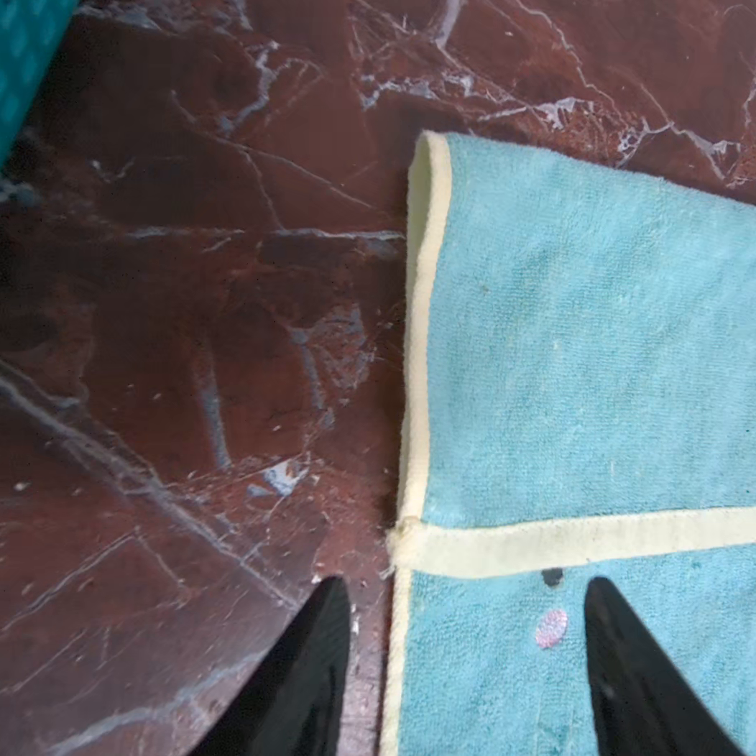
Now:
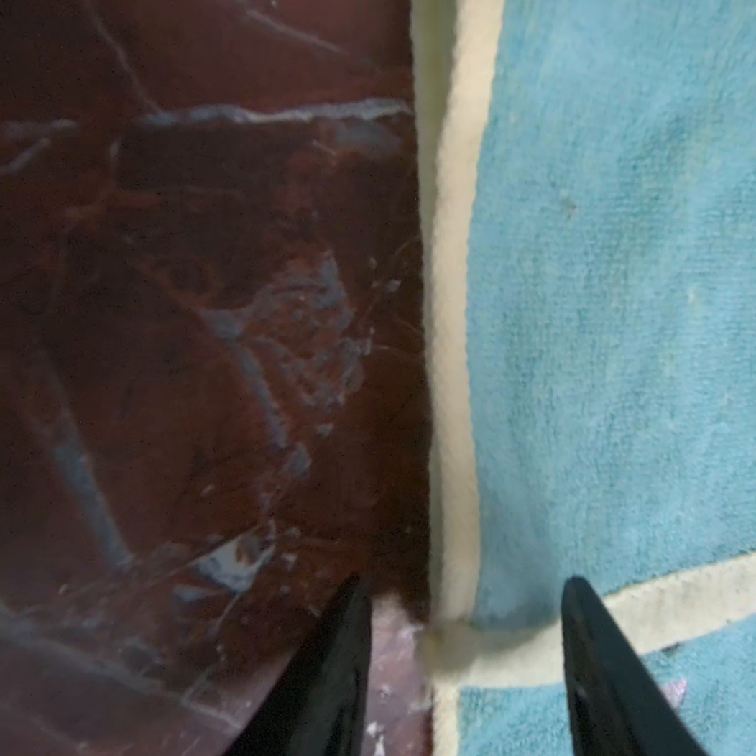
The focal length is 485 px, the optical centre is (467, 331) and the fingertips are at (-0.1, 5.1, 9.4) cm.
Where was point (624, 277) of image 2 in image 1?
[515, 330]
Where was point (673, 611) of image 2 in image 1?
[549, 544]
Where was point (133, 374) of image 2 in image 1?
[248, 357]
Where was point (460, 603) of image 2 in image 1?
[414, 508]
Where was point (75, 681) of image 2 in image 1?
[184, 535]
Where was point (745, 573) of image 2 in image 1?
[599, 528]
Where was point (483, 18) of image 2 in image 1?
[441, 200]
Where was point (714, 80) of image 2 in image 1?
[562, 234]
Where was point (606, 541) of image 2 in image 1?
[506, 490]
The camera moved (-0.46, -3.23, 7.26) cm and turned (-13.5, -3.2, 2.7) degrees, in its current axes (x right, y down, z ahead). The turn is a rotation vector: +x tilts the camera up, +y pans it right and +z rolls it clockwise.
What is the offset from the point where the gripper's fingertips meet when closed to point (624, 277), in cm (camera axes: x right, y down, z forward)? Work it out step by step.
Match in image 1: (515, 330)
Lens distortion: small
With the camera's turn undone = (515, 330) rotated by (13.5, 3.2, -2.7) degrees = (542, 210)
Disparity in x = 542 - 624 = -82 px
Pixels from centre = 542 - 467 = 75 px
Depth = (focal length * move right - pixels from centre * move ahead) / disparity = (485 * (-0.46) - 75 * 7.26) / (-82) = (-223.1 - 544.5) / (-82) = -767.6 / (-82) = 9.4 cm
Right of the camera = (x - centre x) * depth / focal length = (624 - 467) * 9.4 / 485 = 3.0 cm
Down from the camera = (y - centre y) * depth / focal length = (277 - 331) * 9.4 / 485 = -1.0 cm
From the fingertips = (right, down, depth) - fingertips = (3.0, -1.0, 9.4) - (-0.1, 5.1, 9.4) = (3.1, -6.1, 0.0) cm
Between the fingers? no
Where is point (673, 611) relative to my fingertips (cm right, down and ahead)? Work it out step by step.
Match in image 1: (549, 544)
Lens distortion: small
With the camera's turn undone = (549, 544) rotated by (13.5, 3.2, -2.7) degrees = (577, 416)
Disparity in y = 416 - 611 = -195 px
Pixels from centre = 416 - 331 = 85 px
Depth = (focal length * move down - pixels from centre * move ahead) / disparity = (485 * (-3.23) - 85 * 7.26) / (-195) = (-1566.55 - 617.1) / (-195) = -2183.65 / (-195) = 11.2 cm
Right of the camera: about 4.8 cm
Down from the camera: about 6.0 cm
From the fingertips = (right, down, depth) - fingertips = (4.8, 6.0, 11.2) - (-0.1, 5.1, 9.4) = (4.9, 0.9, 1.8) cm
Between the fingers? maybe
